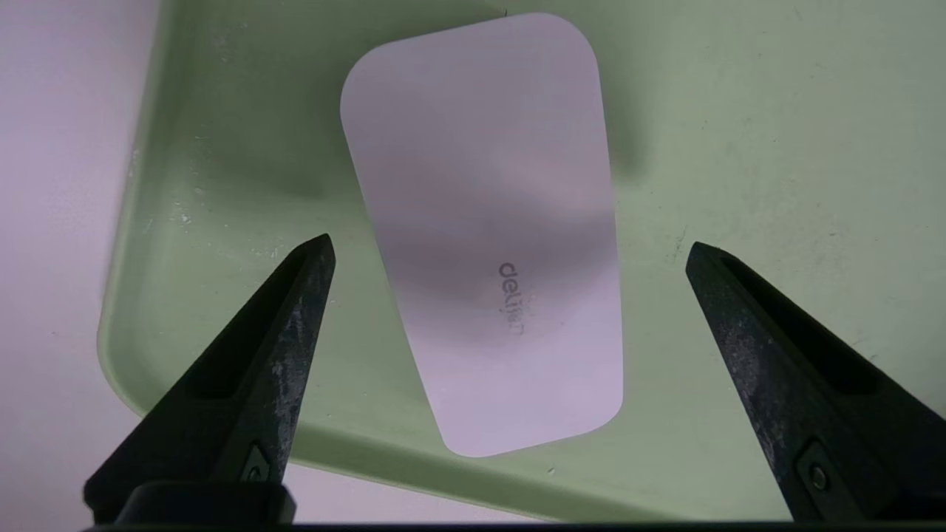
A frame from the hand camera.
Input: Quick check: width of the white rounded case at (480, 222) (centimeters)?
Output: 6.1 cm
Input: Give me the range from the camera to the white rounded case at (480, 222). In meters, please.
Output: 0.119 m
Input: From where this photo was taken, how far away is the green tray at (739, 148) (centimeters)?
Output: 15.2 cm
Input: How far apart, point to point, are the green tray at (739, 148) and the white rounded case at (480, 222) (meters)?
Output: 0.094 m
